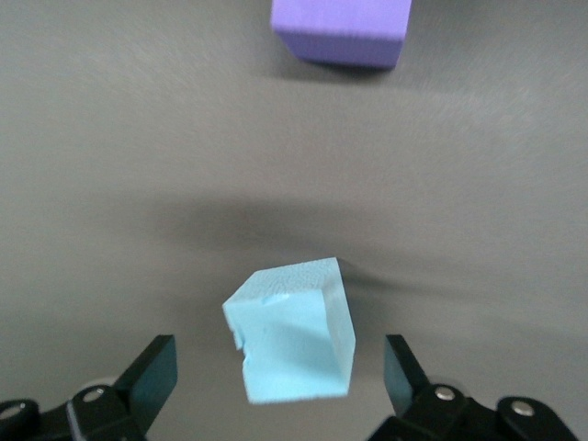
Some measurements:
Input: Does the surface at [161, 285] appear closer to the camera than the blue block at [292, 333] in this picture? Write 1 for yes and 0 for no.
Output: 0
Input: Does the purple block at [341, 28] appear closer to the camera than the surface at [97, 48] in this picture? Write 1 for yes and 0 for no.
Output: 1
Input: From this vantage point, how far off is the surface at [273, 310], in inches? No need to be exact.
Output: 7 inches
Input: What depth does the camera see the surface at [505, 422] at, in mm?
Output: 92 millimetres
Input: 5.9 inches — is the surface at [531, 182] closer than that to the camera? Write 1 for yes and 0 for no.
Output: 0
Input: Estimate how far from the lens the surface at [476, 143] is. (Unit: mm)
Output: 211 millimetres
